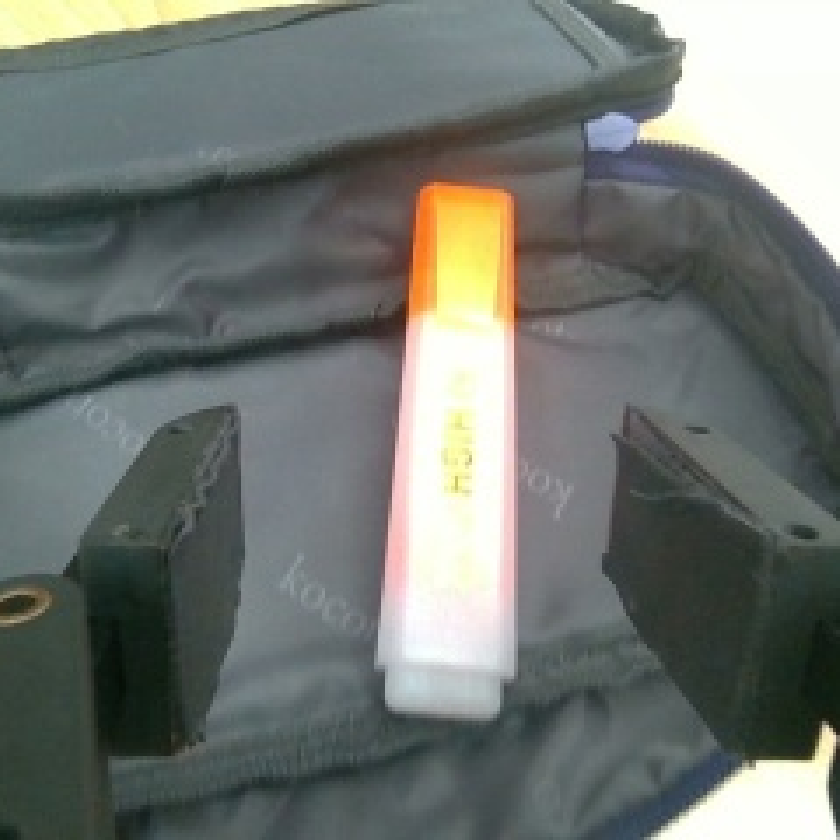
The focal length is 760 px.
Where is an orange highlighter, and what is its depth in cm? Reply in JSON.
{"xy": [449, 642], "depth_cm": 13.7}
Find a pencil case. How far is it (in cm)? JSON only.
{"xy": [155, 183], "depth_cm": 17.9}
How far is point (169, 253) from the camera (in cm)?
18.7
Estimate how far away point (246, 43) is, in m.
0.228
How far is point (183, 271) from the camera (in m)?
0.188
